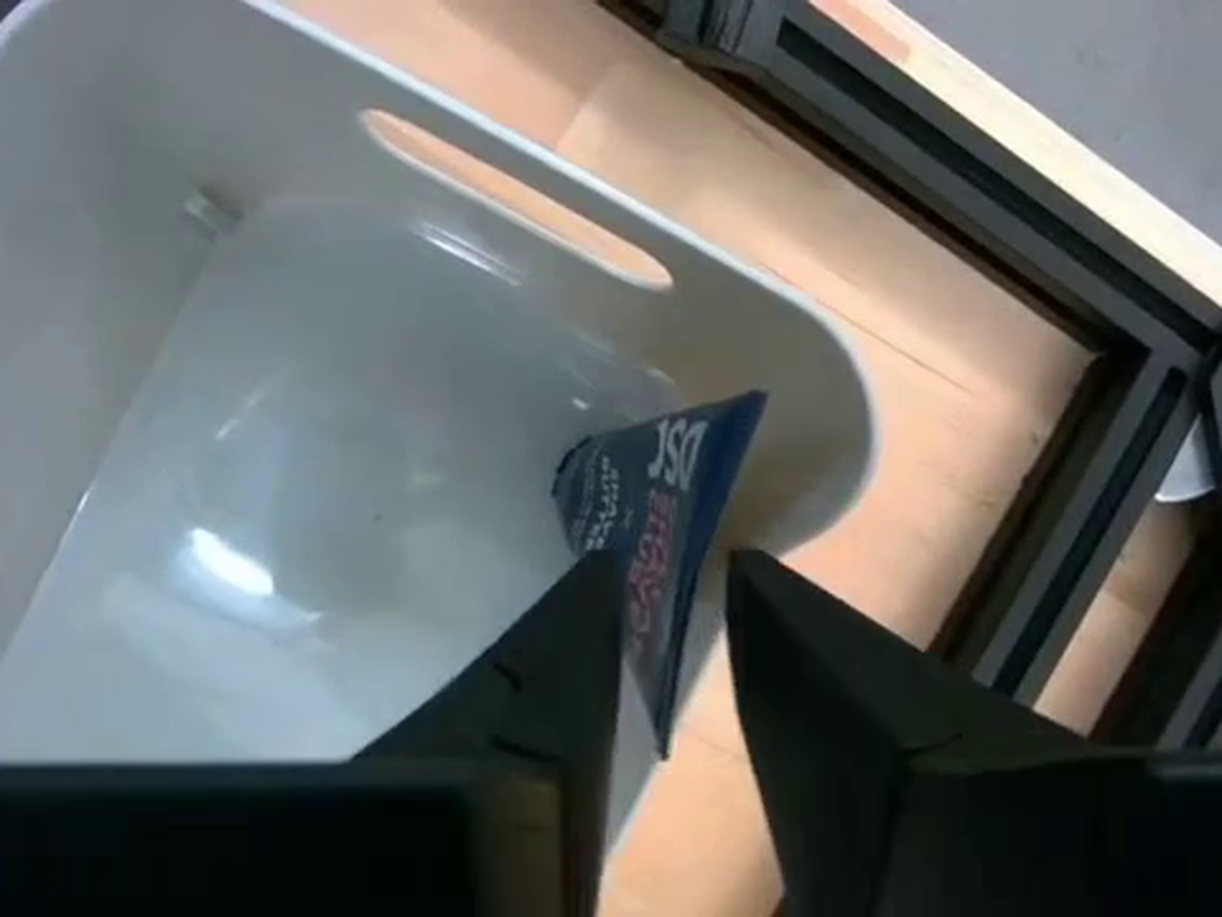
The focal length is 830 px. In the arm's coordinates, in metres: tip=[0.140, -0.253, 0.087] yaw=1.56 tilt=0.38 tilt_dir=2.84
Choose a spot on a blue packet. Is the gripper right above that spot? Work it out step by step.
Blue packet: pixel (647, 475)
Where the gripper would land: (689, 592)
Gap right in the image ≈ -0.002 m
Gap up in the image ≈ 0.015 m
Image right, in the arm's axes = (cos(yaw), sin(yaw)) = (cos(1.56), sin(1.56)) = (0.011, 1.000)
Image up, in the arm's axes = (-sin(yaw), cos(yaw)) = (-1.000, 0.011)
Move = gap right × image right + gap up × image up = -0.002 × (0.011, 1.000) + 0.015 × (-1.000, 0.011) = (-0.015, -0.002) m
Goal = tip + move = (0.140, -0.253) + (-0.015, -0.002) = (0.125, -0.255) m
Length of the move = √((-0.015)² + (-0.002)²) = 0.015 m
Lined up (within 0.02 m)? 0.015 < 0.02, so yes
